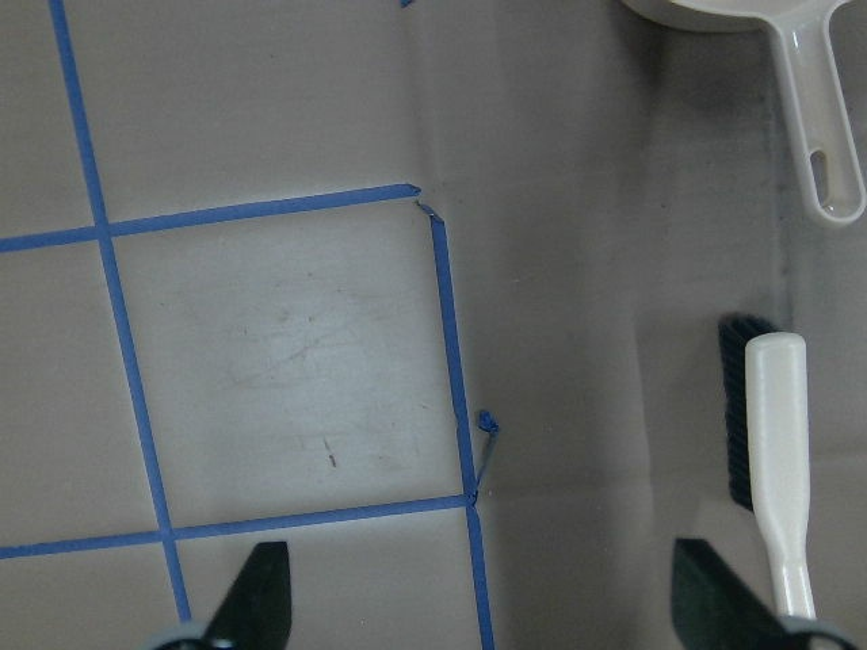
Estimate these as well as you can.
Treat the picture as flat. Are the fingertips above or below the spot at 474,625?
above
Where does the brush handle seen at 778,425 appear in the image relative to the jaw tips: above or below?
above
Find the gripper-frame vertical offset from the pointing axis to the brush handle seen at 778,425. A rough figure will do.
0.04 m down
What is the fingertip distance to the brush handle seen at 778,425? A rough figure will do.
0.34 m
